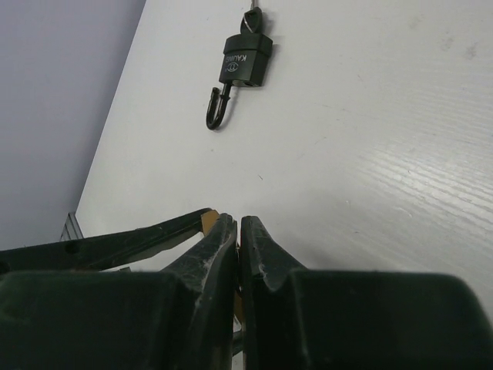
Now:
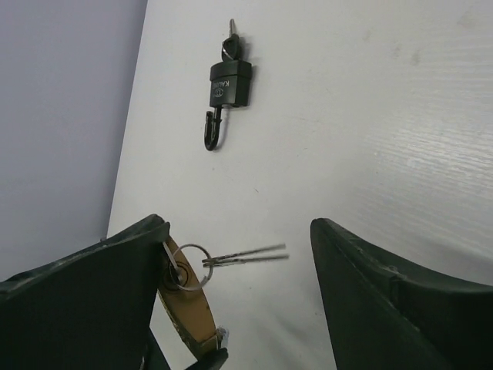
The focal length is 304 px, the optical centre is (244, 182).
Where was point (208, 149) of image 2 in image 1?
[209, 128]
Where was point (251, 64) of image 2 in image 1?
[272, 41]
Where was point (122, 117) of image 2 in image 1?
[112, 86]
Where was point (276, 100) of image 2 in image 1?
[296, 83]
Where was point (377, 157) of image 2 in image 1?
[410, 155]
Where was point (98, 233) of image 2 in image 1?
[68, 206]
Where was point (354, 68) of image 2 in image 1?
[394, 56]
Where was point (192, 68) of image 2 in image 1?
[202, 40]
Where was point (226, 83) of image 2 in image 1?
[242, 57]
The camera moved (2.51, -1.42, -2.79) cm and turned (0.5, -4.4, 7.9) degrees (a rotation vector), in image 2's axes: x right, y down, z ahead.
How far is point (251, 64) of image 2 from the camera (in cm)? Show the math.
Match in image 1: (272, 41)
Lens distortion: small
Corrected for the turn = (272, 41) rotated by (-0.5, 4.4, -7.9) degrees = (276, 39)
Shift in x = 276 - 251 = 25 px
Pixels from centre = 276 - 244 = 32 px
Depth = (focal length × move right - pixels from centre × move ahead) / shift = (304 × 2.51 - 32 × (-2.79)) / 25 = (763.04 - (-89.28)) / 25 = 852.32 / 25 = 34.1 cm
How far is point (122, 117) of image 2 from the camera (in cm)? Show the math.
Match in image 1: (112, 86)
Lens distortion: small
Corrected for the turn = (112, 86) rotated by (-0.5, 4.4, -7.9) degrees = (128, 109)
Shift in y = 109 - 117 = -8 px, too small to triangulate
Estimated depth ≈ 72.7 cm
